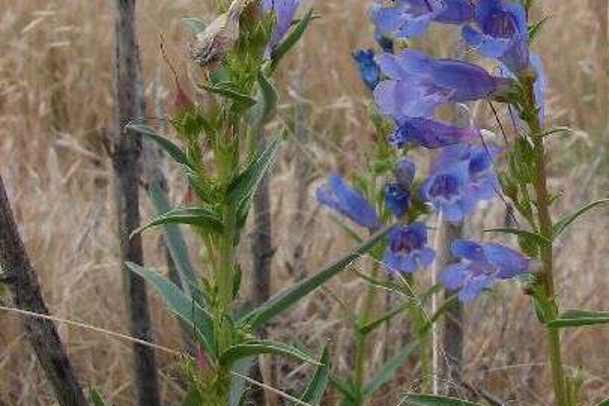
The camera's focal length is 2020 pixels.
The distance from the green stem near column 548, row 315 to the purple flower near column 442, row 75 is 57 mm.
In this image, the depth of the green stem near column 548, row 315 is roughly 444 mm.
Along the camera's viewing axis, the purple flower near column 442, row 75 is 447 mm out.
The camera is separated from the spot at pixel column 8, row 352 by 625 mm.
Along the camera's viewing axis, the spot at pixel column 251, row 78 is 458 mm out.
The distance of the spot at pixel column 8, row 352 from the spot at pixel column 325, row 336 is about 99 mm.
